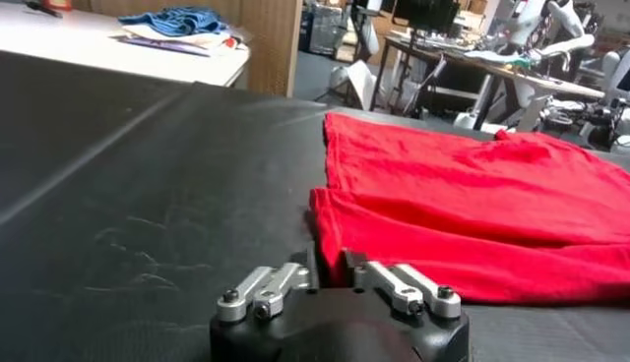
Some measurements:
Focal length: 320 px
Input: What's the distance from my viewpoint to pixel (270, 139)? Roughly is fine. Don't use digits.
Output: three hundred ninety-two millimetres
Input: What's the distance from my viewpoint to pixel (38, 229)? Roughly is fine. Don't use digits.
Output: two hundred four millimetres
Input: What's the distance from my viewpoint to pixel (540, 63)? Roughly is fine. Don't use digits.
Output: two thousand three hundred sixty-four millimetres
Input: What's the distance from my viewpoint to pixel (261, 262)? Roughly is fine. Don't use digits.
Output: two hundred fifteen millimetres
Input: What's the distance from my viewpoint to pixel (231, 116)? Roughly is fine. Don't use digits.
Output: four hundred thirty-four millimetres
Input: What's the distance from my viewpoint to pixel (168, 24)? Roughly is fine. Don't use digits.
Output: seven hundred fifty-four millimetres
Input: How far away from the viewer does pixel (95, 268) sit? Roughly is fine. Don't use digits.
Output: one hundred eighty-seven millimetres
